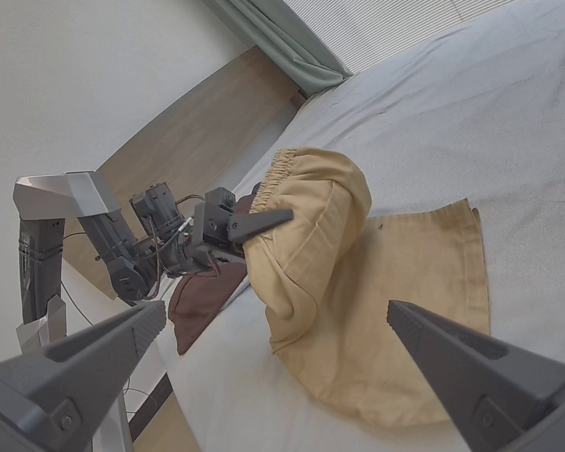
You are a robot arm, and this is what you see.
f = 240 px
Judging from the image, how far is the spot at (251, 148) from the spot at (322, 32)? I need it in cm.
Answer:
80.2cm
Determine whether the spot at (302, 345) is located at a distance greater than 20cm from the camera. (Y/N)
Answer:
Y
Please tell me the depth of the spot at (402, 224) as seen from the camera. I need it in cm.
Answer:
32.9cm
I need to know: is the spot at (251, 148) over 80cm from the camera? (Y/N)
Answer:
Y
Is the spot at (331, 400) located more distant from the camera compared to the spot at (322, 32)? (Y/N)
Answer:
N
